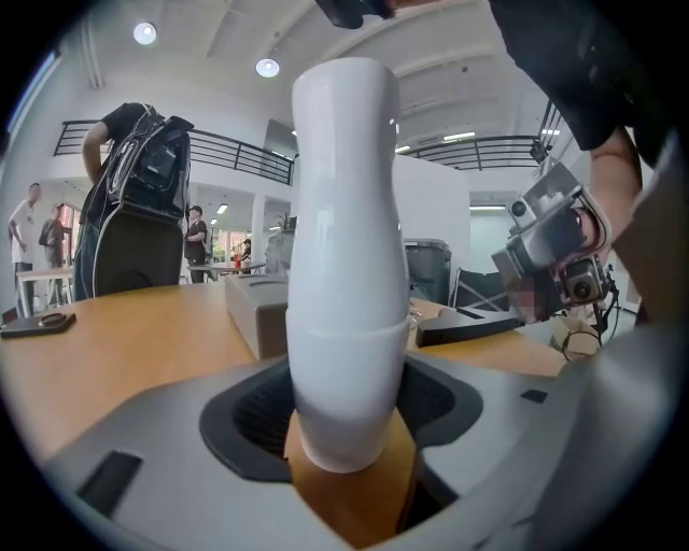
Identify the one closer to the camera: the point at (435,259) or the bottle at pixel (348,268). bottle at pixel (348,268)
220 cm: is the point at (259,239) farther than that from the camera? Yes.
